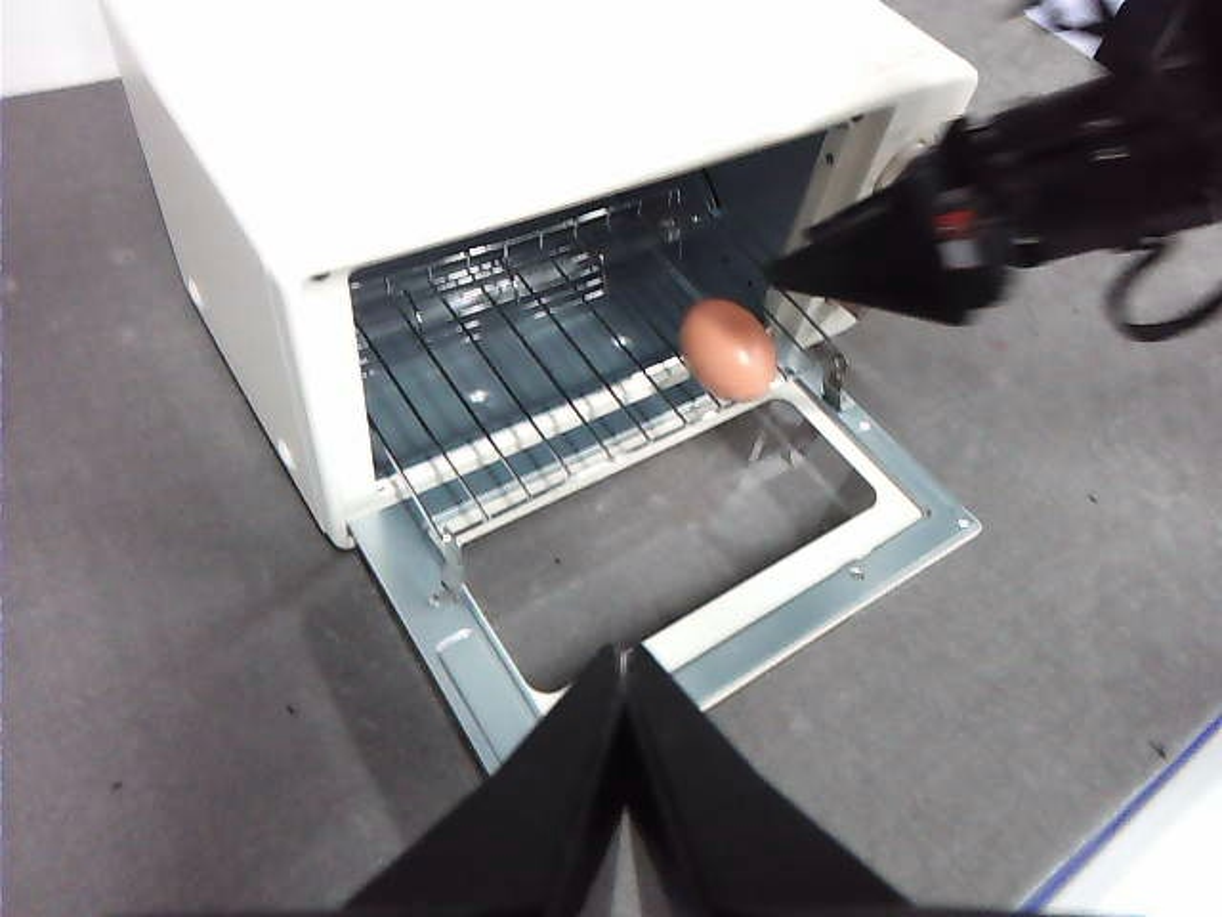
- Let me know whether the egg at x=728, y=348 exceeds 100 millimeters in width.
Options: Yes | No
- No
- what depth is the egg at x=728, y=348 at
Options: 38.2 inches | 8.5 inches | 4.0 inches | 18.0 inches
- 18.0 inches
